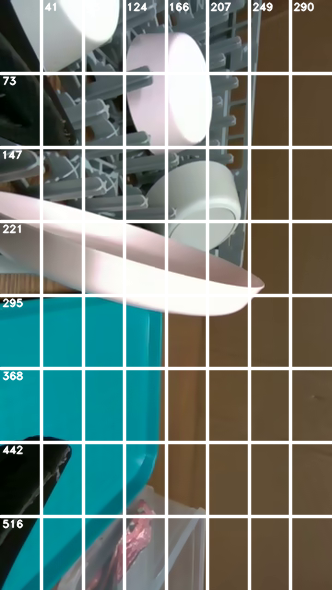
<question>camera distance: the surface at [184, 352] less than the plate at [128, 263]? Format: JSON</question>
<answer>{"result": false}</answer>
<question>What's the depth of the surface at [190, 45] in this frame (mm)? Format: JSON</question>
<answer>{"result_mm": 290}</answer>
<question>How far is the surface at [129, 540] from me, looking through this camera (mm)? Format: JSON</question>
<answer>{"result_mm": 394}</answer>
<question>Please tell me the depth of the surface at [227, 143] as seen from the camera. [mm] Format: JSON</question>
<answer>{"result_mm": 475}</answer>
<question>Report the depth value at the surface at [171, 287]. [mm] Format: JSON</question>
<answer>{"result_mm": 124}</answer>
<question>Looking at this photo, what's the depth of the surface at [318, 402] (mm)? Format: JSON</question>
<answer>{"result_mm": 517}</answer>
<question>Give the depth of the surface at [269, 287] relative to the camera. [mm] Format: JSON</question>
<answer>{"result_mm": 549}</answer>
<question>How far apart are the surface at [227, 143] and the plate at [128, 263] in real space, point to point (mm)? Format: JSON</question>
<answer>{"result_mm": 440}</answer>
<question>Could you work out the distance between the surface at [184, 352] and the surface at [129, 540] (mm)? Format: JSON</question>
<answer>{"result_mm": 293}</answer>
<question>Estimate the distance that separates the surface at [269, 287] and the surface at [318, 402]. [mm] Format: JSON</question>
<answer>{"result_mm": 216}</answer>
